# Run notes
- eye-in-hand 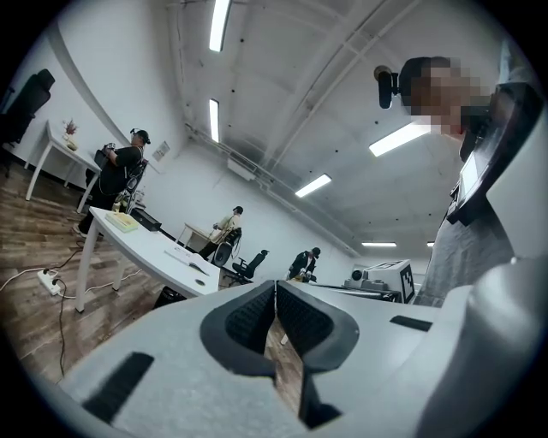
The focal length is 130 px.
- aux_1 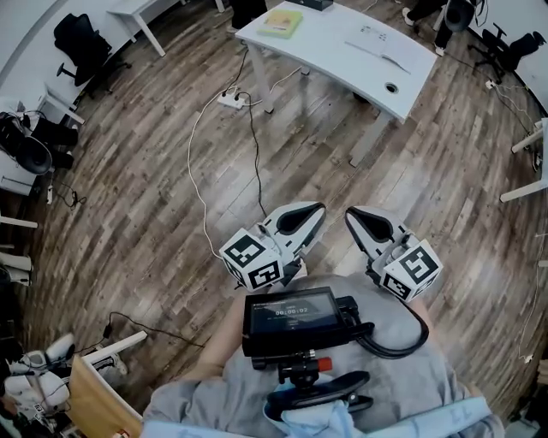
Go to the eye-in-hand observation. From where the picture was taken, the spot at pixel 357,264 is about four hundred eighty-one centimetres away.
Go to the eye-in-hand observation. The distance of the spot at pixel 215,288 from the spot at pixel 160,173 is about four hundred sixty-four centimetres.
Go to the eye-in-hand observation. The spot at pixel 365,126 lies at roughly one hundred seventy-four centimetres from the camera.
